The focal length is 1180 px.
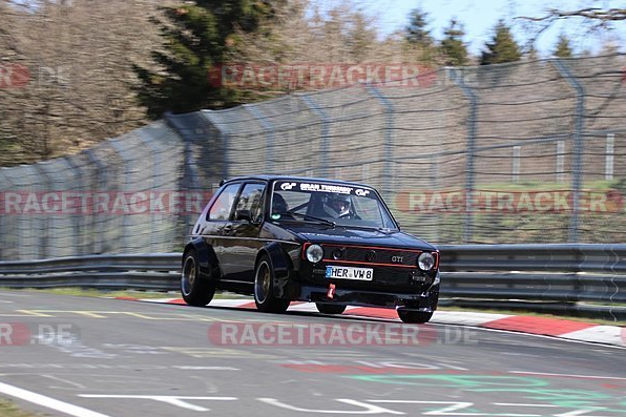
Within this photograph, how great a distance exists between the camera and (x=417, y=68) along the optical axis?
4270 cm

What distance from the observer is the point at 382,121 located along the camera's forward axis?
54.8ft

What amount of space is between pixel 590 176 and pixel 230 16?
24.5 metres

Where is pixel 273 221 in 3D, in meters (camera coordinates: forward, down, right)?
(13.38, 0.14, -0.44)

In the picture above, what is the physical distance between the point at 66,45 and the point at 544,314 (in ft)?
109

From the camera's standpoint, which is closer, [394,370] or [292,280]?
[394,370]

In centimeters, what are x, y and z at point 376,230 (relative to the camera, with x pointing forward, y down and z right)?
(1348, 25, 72)

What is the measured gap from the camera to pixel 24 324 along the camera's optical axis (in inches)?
425

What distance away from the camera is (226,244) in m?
14.3

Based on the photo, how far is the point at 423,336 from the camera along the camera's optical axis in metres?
11.0

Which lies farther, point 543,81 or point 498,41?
point 498,41

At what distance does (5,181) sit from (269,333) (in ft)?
69.7

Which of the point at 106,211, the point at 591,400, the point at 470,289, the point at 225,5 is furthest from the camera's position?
the point at 225,5

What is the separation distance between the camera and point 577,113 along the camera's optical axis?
45.1 ft

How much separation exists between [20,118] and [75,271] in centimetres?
1993

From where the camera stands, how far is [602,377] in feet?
27.4

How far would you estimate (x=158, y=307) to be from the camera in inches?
554

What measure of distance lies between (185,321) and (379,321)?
2686 millimetres

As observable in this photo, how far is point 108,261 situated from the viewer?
76.0ft

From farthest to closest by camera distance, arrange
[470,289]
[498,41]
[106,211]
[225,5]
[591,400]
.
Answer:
[498,41] > [225,5] > [106,211] > [470,289] > [591,400]

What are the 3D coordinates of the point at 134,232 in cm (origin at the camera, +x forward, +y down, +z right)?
(2410, 49, -361)

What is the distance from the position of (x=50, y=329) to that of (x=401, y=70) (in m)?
29.3

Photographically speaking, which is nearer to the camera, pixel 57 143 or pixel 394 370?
pixel 394 370
